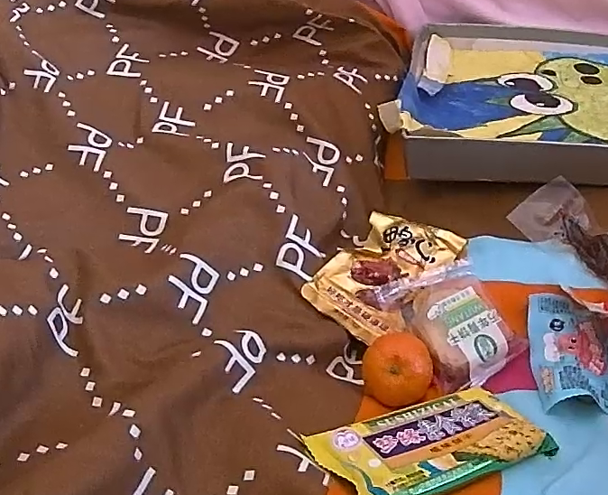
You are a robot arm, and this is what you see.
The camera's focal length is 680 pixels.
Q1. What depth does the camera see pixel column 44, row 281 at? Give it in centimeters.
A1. The camera is separated from pixel column 44, row 281 by 32.0 cm.

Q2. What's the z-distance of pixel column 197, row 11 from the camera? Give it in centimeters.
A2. The distance from the camera to pixel column 197, row 11 is 49.0 cm.

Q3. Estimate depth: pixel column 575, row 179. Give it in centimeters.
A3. Seen from the camera, pixel column 575, row 179 lies at a depth of 44.2 cm.

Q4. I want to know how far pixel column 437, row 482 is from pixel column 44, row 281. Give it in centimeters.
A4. Straight-line distance, pixel column 437, row 482 to pixel column 44, row 281: 21.0 cm.

